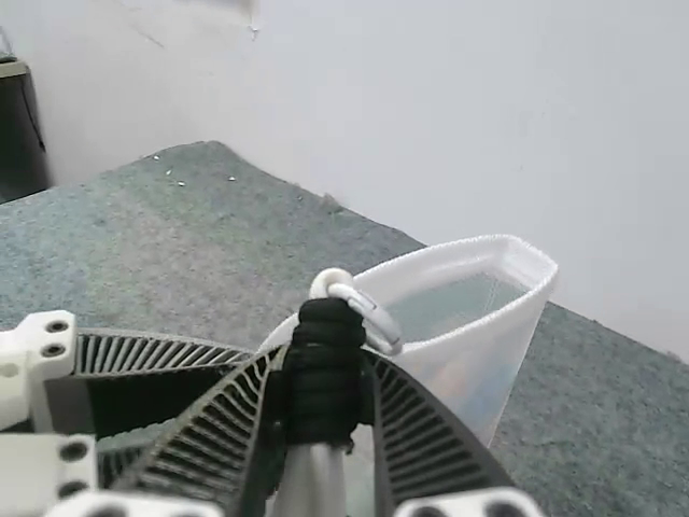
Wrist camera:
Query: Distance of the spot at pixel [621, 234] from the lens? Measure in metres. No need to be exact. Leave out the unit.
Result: 0.47
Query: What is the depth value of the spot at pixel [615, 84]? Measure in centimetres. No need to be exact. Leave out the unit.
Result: 42
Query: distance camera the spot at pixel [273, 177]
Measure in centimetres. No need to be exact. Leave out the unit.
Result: 71
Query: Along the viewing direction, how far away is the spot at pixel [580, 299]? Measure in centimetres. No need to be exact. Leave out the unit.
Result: 52
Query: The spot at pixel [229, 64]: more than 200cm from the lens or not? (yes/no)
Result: no
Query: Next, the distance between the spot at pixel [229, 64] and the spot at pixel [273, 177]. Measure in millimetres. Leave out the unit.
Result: 167
